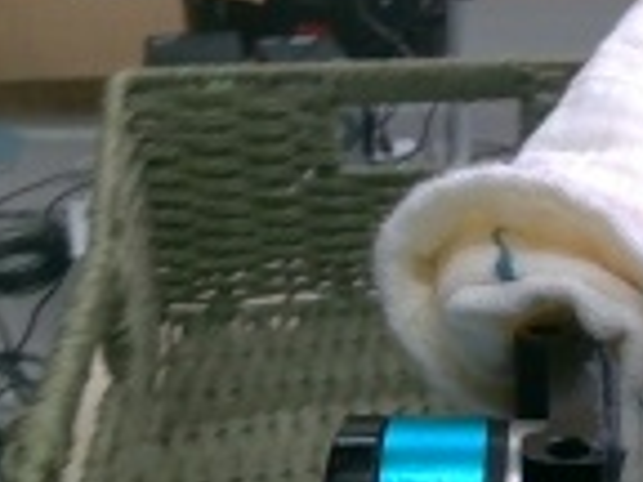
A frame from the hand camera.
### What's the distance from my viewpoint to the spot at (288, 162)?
436 millimetres

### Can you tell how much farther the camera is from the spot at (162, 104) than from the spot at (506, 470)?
341 millimetres

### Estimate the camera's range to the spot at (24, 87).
2607 millimetres

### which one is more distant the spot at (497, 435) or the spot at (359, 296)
the spot at (359, 296)

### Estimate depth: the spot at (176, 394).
414 millimetres

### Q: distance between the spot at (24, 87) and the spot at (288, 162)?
2297 millimetres

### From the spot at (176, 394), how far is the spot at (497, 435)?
342 millimetres

